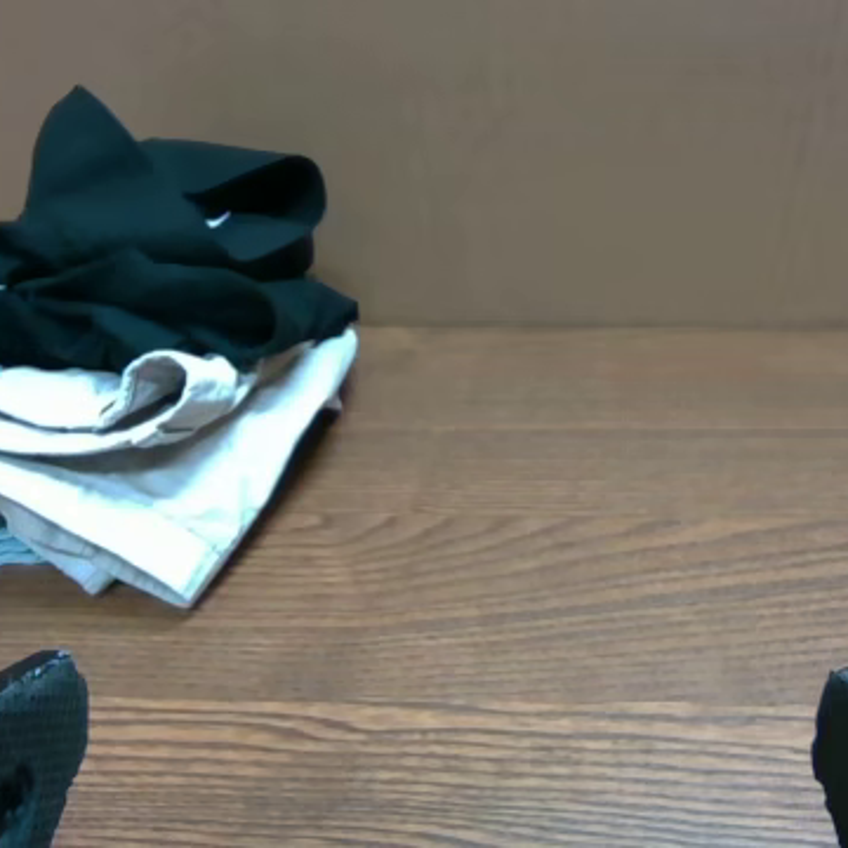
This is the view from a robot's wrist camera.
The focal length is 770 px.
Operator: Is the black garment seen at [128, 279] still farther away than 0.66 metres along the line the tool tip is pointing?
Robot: No
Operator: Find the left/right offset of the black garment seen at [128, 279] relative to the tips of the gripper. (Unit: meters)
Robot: left: 0.15
